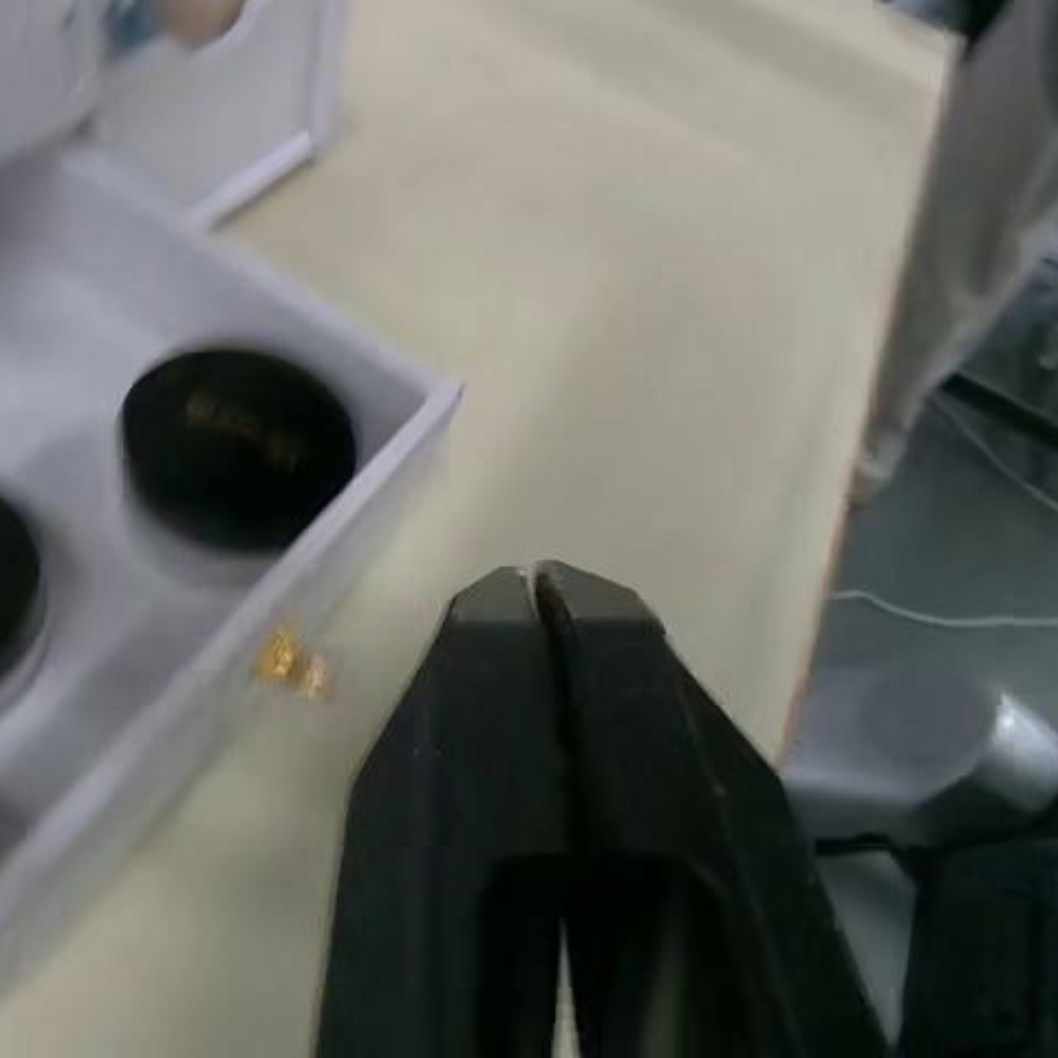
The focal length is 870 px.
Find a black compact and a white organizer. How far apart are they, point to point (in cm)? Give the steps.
Black compact: pixel (236, 439), depth ≈ 19.0 cm
White organizer: pixel (261, 111), depth ≈ 28.7 cm
Offset across the image ≈ 12.0 cm
Depth offset = 28.7 - 19.0 = 9.7 cm
Total distance = √(offset across the image² + depth offset²) = √(12.0² + 9.7²) = 15.4 cm
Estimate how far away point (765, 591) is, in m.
0.27
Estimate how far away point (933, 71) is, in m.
0.62
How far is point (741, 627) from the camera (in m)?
0.26
